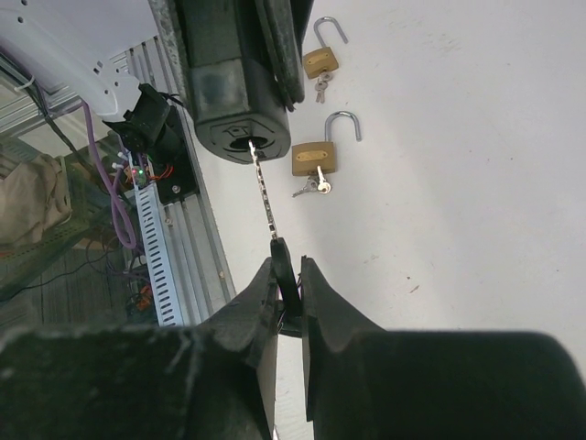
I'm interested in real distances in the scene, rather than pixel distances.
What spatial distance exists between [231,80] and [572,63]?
0.647 metres

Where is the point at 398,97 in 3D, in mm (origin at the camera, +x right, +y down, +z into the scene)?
(170, -203, 577)

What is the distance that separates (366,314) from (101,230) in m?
0.884

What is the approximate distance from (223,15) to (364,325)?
0.303 ft

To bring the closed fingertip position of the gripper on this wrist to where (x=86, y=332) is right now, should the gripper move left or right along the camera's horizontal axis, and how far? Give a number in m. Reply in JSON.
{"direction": "left", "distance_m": 0.019}

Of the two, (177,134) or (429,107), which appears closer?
(429,107)

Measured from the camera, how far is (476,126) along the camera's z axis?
52.9 centimetres

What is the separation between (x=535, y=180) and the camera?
1.586ft

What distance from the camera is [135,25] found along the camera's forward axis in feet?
2.403

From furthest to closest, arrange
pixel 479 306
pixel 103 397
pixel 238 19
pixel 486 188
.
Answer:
1. pixel 486 188
2. pixel 479 306
3. pixel 238 19
4. pixel 103 397

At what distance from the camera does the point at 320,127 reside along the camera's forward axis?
0.588 metres

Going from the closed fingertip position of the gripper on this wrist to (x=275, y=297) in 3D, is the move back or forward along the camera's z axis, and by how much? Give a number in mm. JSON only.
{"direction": "back", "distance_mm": 50}

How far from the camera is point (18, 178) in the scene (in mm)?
930

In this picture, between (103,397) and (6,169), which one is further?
(6,169)

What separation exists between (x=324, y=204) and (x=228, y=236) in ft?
0.513

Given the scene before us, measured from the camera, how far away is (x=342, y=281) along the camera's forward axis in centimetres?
49.3

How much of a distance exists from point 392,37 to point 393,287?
440 mm

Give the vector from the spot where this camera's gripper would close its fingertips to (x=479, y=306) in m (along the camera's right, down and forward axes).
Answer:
(0.234, 0.088, 0.295)

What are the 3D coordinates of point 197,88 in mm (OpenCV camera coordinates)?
(-27, -38, 99)

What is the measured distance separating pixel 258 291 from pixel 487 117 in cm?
55.1

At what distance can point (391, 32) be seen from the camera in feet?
2.056

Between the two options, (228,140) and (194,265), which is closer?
(228,140)

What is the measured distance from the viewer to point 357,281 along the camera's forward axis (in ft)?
1.602

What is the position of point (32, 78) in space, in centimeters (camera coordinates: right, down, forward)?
(-54.3, -29.8, 73.1)

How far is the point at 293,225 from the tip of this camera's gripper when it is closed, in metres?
0.388

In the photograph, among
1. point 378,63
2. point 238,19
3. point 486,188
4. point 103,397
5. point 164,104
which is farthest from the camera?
point 378,63

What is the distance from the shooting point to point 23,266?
32.79 inches
